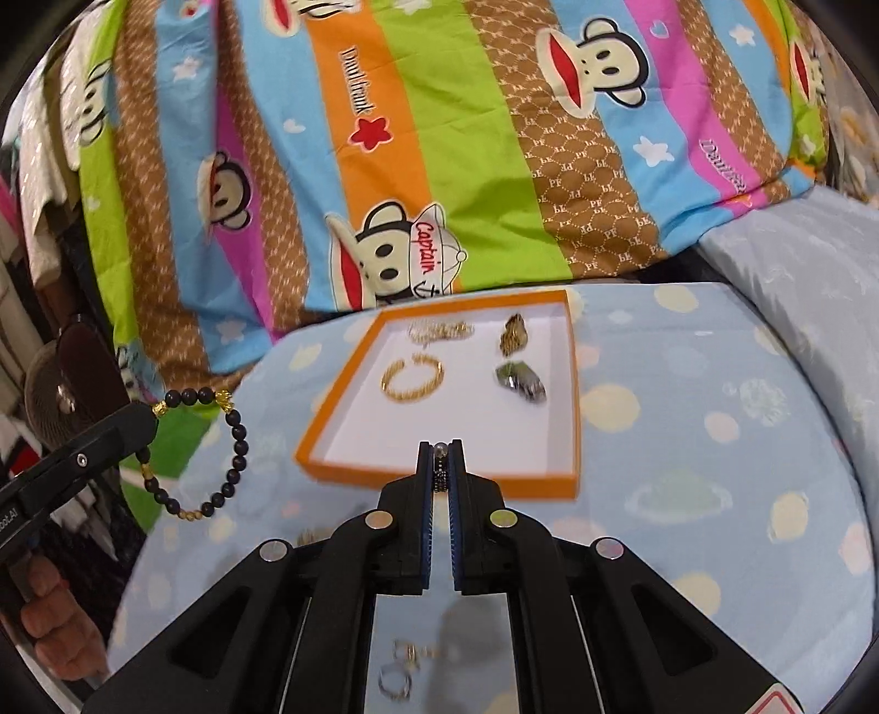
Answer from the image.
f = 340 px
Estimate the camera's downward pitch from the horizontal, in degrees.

approximately 36 degrees

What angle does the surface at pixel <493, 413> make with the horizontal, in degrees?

approximately 2 degrees

